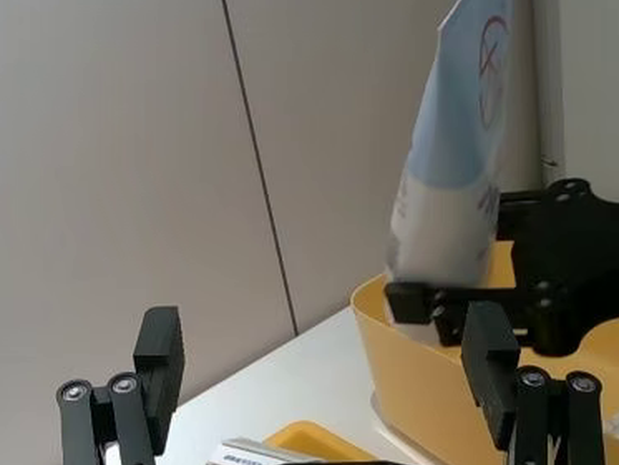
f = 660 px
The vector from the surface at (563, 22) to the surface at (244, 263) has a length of 53.4 cm.
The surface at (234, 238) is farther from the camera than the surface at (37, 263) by 14.9 cm.
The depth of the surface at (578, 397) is 15.4 cm.
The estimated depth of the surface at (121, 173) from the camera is 54.5 cm.
